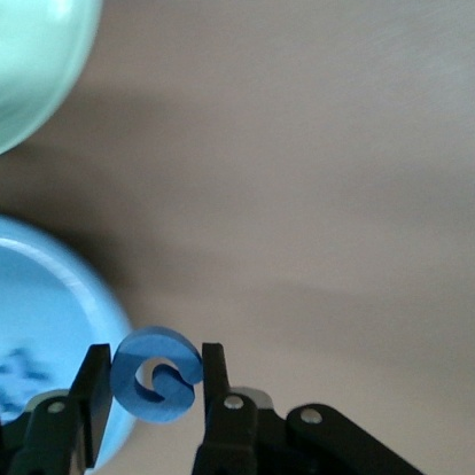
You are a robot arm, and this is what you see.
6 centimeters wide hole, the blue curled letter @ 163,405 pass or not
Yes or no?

Yes

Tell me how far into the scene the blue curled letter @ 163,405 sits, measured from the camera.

Roughly 14.9 centimeters from the viewpoint.

